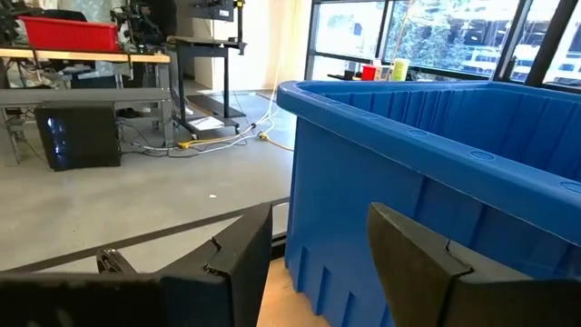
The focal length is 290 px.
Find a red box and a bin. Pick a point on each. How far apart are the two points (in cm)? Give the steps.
Red box: pixel (55, 34), depth ~ 206.9 cm
Bin: pixel (455, 151), depth ~ 12.3 cm
Offset in the image plane ~ 199.1 cm
Depth offset = 206.9 - 12.3 = 194.6 cm
Straight-line distance = sqrt(offset in the image plane**2 + depth offset**2) = sqrt(199.1**2 + 194.6**2) = 278.4 cm
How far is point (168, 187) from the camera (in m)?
2.154
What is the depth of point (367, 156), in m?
0.175
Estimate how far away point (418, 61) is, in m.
3.934
